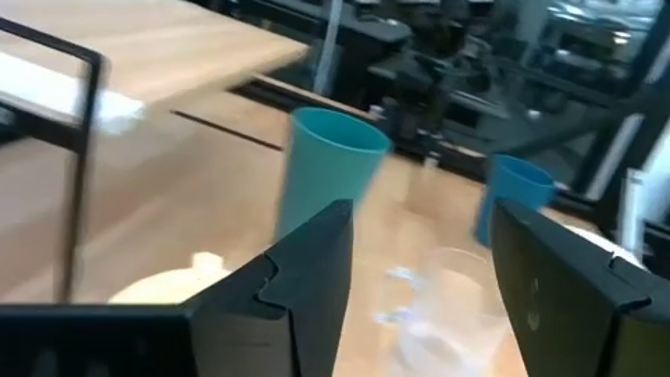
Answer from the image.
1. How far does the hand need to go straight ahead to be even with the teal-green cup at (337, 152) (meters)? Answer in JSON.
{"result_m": 0.230}
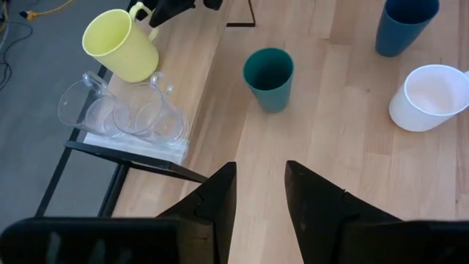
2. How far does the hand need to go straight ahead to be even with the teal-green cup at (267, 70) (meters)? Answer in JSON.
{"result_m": 0.374}
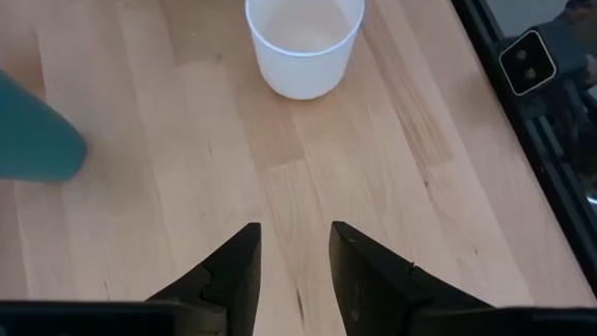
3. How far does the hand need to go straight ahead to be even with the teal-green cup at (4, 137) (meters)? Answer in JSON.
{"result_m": 0.121}
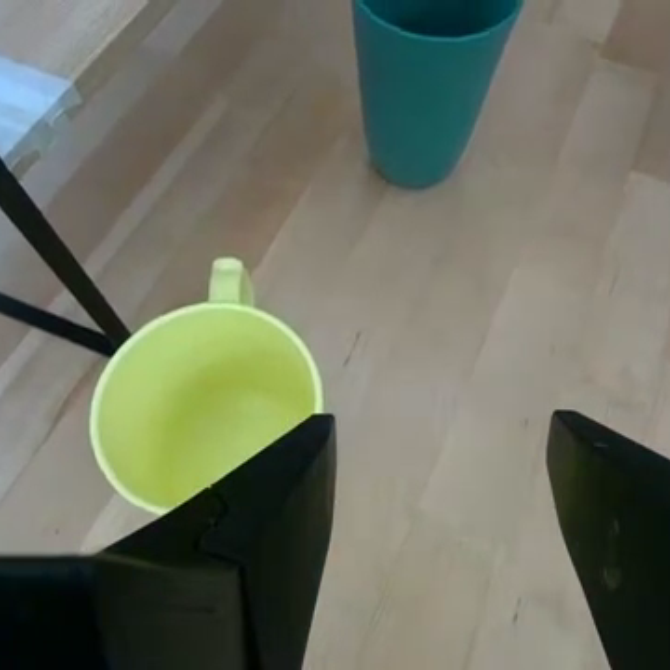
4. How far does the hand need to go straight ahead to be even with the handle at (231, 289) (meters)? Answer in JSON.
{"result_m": 0.156}
